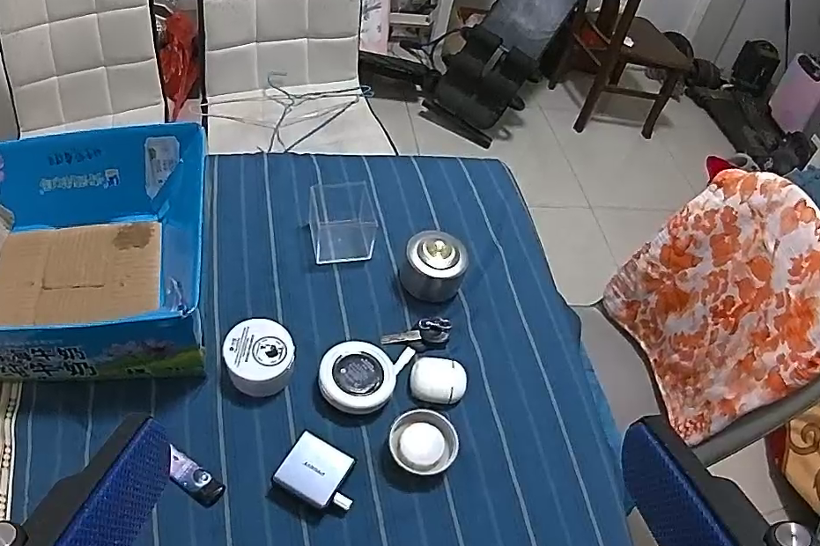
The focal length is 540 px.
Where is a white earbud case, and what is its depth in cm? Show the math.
Pixel: (438, 379)
Opposite edges: (408, 379), (465, 383)
Size in pixels = √((465 − 408)² + (383 − 379)²) = 57 px
Actual size ≈ 5.5 cm
Depth = focal length × actual size / size in pixels = 540 × 5.5 / 57 = 52.1 cm
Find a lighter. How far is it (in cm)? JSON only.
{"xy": [195, 477], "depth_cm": 42.2}
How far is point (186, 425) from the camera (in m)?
0.455
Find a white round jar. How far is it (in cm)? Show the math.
Pixel: (260, 357)
Opposite edges: (259, 318), (259, 397)
Size in pixels = 397 − 318 = 79 px
Actual size ≈ 7.4 cm
Depth = focal length × actual size / size in pixels = 540 × 7.4 / 79 = 50.6 cm
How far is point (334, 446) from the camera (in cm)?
46.9
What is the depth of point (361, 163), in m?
0.703
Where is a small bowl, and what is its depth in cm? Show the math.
Pixel: (423, 442)
Opposite edges: (388, 442), (458, 442)
Size in pixels = 458 − 388 = 70 px
Actual size ≈ 6.3 cm
Depth = focal length × actual size / size in pixels = 540 × 6.3 / 70 = 48.6 cm
